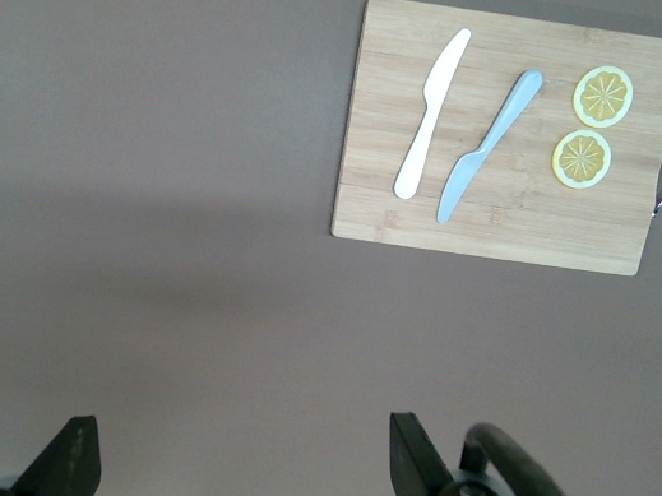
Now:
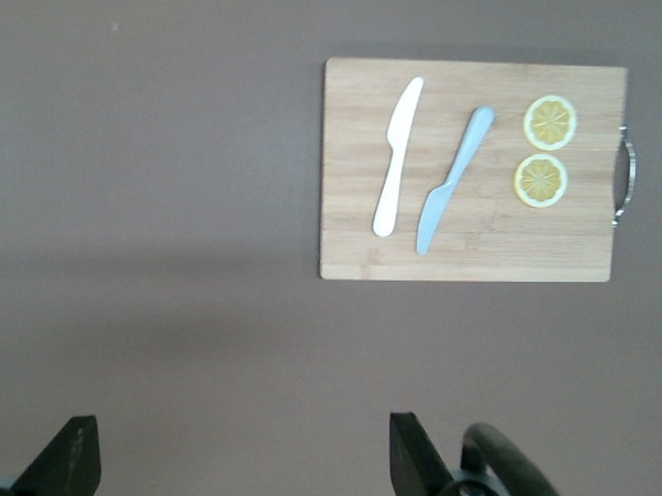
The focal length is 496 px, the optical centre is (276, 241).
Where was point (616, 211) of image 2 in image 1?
[658, 202]
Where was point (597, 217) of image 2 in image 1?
[636, 206]
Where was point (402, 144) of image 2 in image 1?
[438, 102]
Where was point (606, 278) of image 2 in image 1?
[633, 272]
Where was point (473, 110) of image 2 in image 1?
[521, 73]
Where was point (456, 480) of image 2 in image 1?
on the gripper
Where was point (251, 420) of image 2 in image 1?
[242, 372]
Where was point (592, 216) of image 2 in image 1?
[630, 204]
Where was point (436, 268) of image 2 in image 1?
[455, 239]
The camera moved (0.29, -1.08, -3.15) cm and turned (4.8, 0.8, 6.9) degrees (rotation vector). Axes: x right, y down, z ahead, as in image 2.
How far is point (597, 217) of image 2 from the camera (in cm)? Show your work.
In image 1: (636, 206)
Lens distortion: small
Without the rotation = (636, 206) rotated by (-4.8, -0.8, -6.9) degrees = (619, 206)
Shift in x = 619 - 597 = 22 px
Pixels from centre = 619 - 276 = 343 px
Depth = (focal length * move right - pixels from centre * move ahead) / shift = (496 * 0.29 - 343 * (-3.15)) / 22 = (143.84 - (-1080.45)) / 22 = 1224.29 / 22 = 55.6 cm
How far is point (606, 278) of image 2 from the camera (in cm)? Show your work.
In image 1: (633, 272)
Lens distortion: small
Without the rotation = (633, 272) rotated by (-4.8, -0.8, -6.9) degrees = (628, 271)
Shift in x = 628 - 606 = 22 px
Pixels from centre = 628 - 276 = 352 px
Depth = (focal length * move right - pixels from centre * move ahead) / shift = (496 * 0.29 - 352 * (-3.15)) / 22 = (143.84 - (-1108.8)) / 22 = 1252.64 / 22 = 56.9 cm
